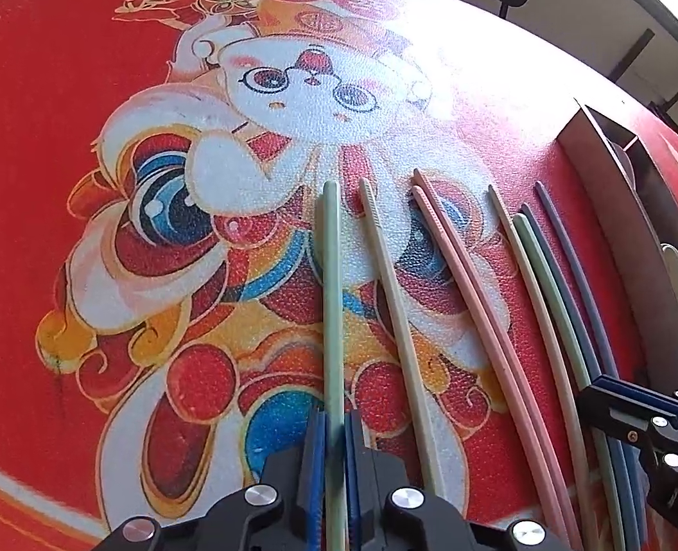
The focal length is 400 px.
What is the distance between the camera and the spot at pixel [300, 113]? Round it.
0.20 metres

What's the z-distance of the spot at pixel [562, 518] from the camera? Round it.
0.12 metres

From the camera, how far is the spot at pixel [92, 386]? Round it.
0.11 metres

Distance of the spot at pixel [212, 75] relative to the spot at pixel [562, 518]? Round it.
0.29 metres

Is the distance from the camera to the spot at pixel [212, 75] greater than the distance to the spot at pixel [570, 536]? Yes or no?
yes

